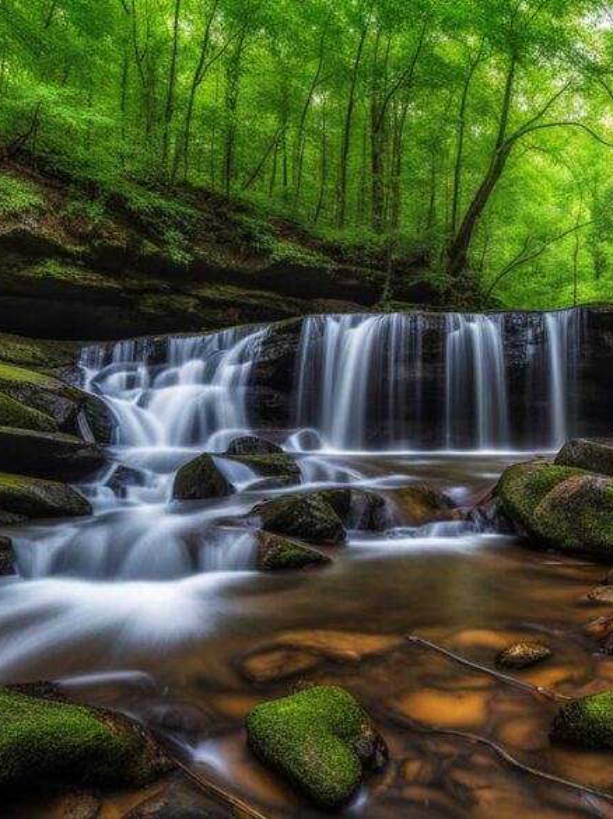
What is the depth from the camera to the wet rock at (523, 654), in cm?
280.3
